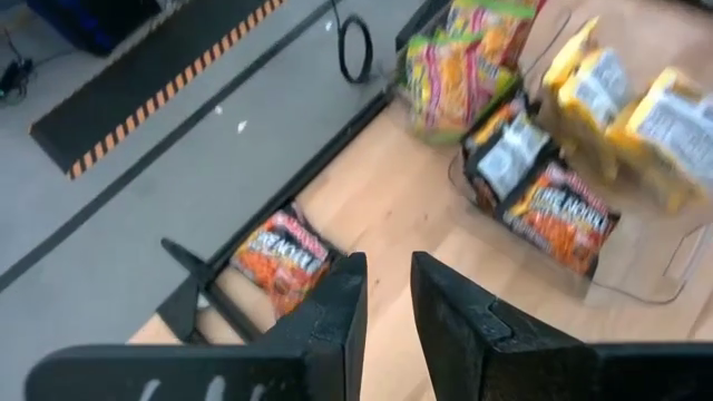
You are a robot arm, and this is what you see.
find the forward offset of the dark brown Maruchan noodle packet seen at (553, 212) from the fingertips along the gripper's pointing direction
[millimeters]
296 millimeters
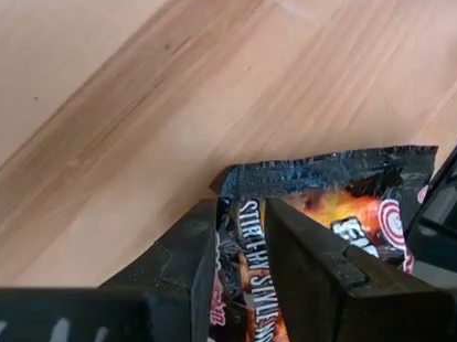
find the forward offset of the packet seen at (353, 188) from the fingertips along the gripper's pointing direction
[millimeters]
44 millimeters
